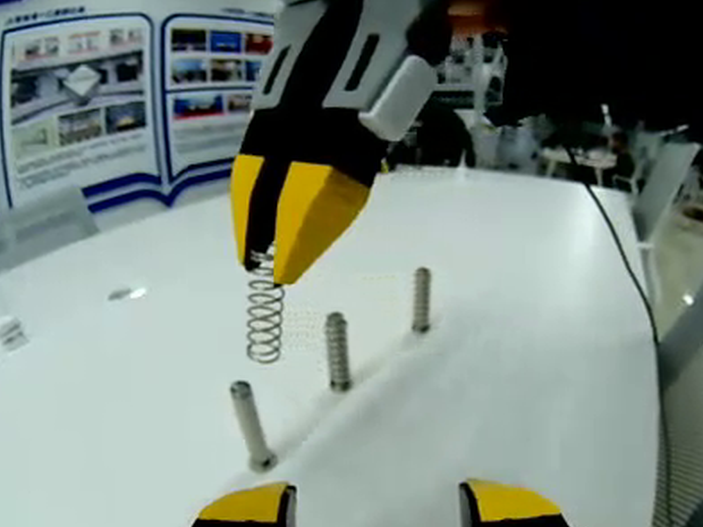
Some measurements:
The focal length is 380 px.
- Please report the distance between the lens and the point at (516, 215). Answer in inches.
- 30.9in.
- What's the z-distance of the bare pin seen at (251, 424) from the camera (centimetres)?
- 17.9cm.
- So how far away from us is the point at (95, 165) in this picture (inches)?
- 67.4in.
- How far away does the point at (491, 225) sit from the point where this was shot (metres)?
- 0.684m.
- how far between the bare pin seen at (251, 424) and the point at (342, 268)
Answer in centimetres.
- 32.4cm.
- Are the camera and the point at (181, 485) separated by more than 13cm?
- Yes.
